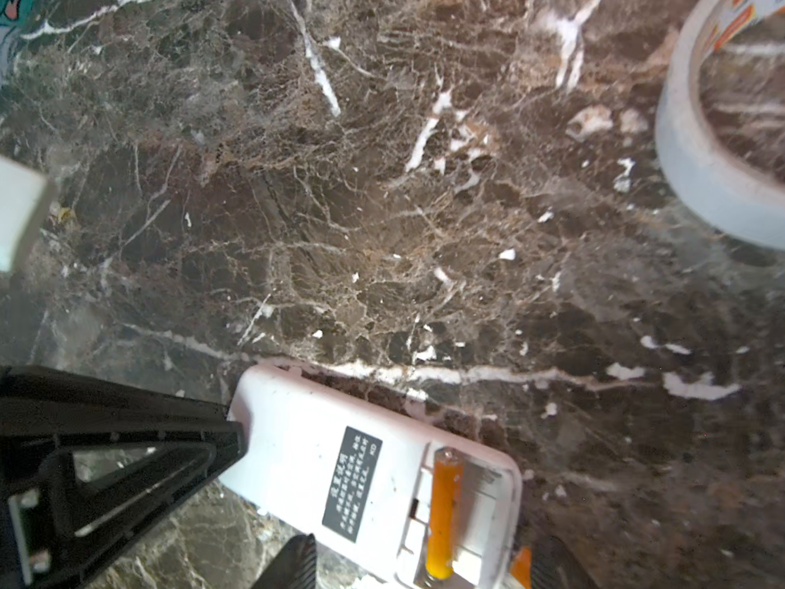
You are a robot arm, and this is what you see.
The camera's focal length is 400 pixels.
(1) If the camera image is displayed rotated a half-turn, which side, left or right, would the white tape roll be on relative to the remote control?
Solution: left
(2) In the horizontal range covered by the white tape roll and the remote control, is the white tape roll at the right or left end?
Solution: right
